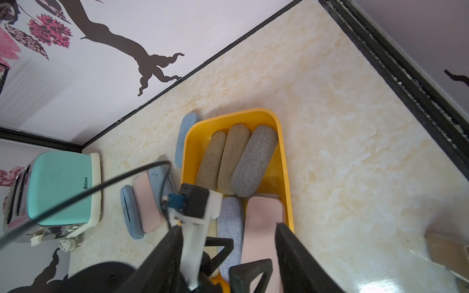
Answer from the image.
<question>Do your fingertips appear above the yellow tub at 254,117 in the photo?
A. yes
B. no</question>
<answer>B</answer>
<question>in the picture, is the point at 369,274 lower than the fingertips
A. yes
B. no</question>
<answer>A</answer>
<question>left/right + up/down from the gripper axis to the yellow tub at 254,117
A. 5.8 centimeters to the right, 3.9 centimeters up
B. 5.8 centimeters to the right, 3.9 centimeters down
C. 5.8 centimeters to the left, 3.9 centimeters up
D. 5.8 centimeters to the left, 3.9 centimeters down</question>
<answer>B</answer>
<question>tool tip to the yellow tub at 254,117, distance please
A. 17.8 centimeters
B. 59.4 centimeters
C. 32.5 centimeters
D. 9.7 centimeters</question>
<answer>C</answer>
